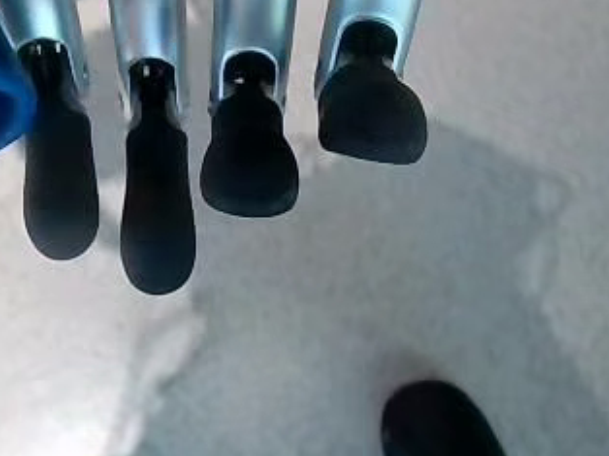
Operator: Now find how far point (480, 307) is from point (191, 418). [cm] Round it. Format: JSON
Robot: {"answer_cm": 21}
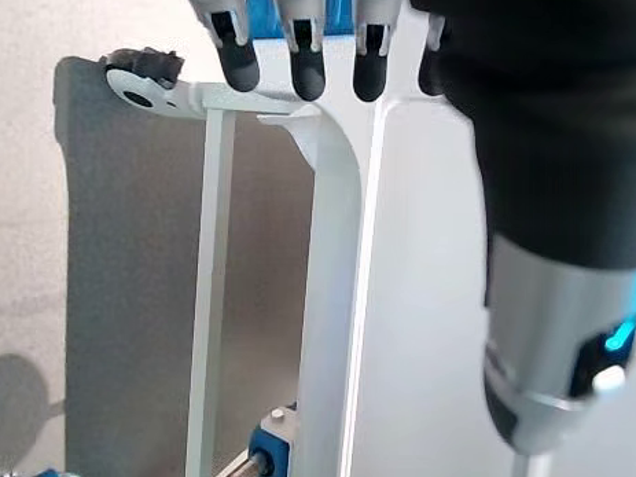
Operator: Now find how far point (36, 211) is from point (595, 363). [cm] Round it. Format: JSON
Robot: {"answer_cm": 64}
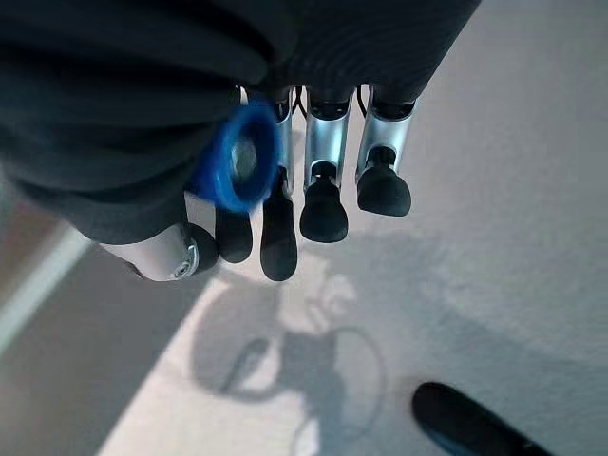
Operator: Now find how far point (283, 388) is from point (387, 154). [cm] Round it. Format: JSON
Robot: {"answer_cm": 39}
